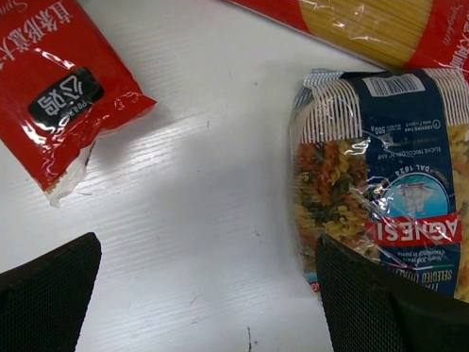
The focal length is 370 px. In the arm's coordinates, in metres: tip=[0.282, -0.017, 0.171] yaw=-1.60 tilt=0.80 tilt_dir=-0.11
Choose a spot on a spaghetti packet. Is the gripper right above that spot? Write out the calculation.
Spaghetti packet: pixel (396, 17)
Spot straight below the gripper: (196, 201)
Gap right in the picture ≈ 0.151 m
Gap up in the picture ≈ 0.143 m
Picture right, in the arm's axes = (cos(yaw), sin(yaw)) = (cos(-1.60), sin(-1.60)) = (-0.029, -1.000)
Picture up, in the arm's axes = (-sin(yaw), cos(yaw)) = (1.000, -0.029)
Move = gap right × picture right + gap up × picture up = 0.151 × (-0.029, -1.000) + 0.143 × (1.000, -0.029) = (0.139, -0.155) m
Target = tip + move = (0.282, -0.017) + (0.139, -0.155) = (0.421, -0.172) m
Distance to move = √(0.139² + (-0.155)²) = 0.208 m
Lined up (within 0.02 m)? 0.208 ≥ 0.02, so no
